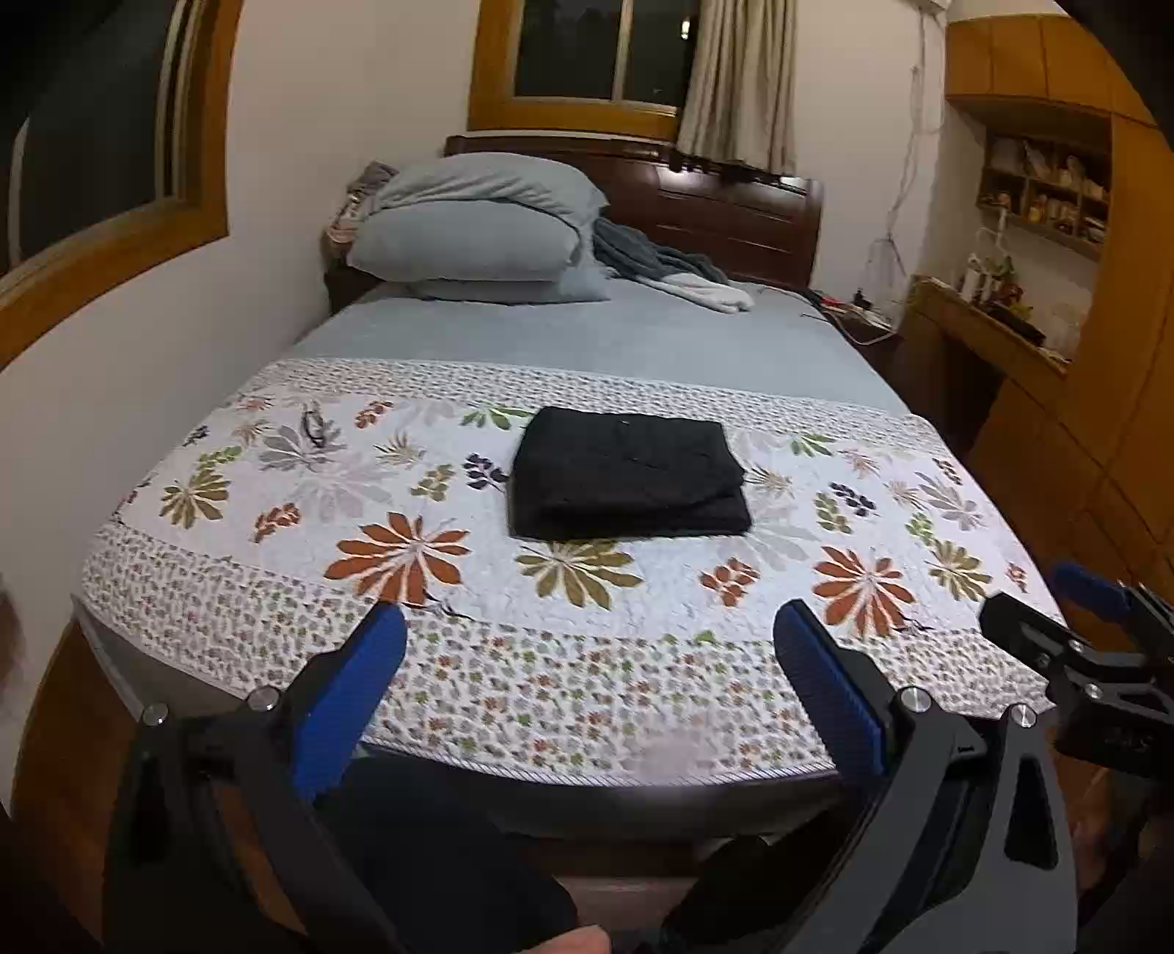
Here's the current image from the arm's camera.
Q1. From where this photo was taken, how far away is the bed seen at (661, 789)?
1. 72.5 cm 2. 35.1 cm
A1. 2

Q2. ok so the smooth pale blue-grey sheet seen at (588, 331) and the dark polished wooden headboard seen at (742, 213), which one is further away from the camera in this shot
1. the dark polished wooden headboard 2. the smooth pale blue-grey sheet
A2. 1

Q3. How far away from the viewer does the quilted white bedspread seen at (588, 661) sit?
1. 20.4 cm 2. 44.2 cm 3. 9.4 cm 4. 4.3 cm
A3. 2

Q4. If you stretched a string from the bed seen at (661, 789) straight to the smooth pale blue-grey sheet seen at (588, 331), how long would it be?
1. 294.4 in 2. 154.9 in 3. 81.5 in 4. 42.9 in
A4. 4

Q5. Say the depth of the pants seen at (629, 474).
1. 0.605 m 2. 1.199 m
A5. 1

